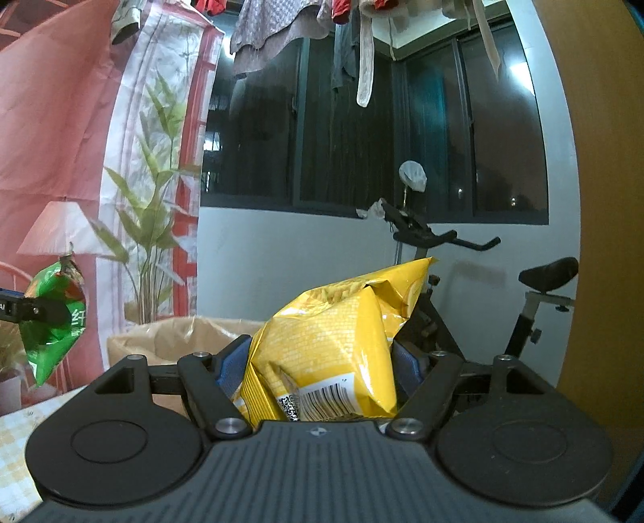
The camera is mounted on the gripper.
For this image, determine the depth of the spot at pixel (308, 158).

Around 157.4 centimeters.

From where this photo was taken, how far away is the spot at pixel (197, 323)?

Around 46.0 centimeters.

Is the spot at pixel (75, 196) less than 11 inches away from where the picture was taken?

No

